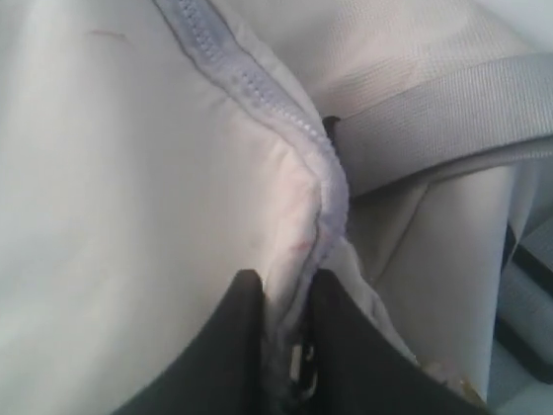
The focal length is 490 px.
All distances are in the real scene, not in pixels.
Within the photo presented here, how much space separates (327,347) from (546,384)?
120mm

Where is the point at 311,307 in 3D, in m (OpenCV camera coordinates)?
(0.007, 0.021, 0.103)

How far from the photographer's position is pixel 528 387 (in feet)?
0.558

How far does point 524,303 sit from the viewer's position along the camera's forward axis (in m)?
0.174

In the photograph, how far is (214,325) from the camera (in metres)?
0.093

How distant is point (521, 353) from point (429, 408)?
0.126 meters

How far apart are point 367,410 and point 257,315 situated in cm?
3.9

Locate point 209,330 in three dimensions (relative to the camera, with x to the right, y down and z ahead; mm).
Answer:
(-12, 23, 91)

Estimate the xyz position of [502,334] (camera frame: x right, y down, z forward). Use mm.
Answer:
(79, 44, 175)

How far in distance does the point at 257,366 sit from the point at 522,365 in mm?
118

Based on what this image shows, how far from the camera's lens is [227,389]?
0.237 ft

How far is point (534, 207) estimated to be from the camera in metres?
0.189

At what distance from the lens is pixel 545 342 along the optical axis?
0.168 metres

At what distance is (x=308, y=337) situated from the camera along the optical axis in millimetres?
106

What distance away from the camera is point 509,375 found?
0.567 feet

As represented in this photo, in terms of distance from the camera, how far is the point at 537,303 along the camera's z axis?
0.172 metres
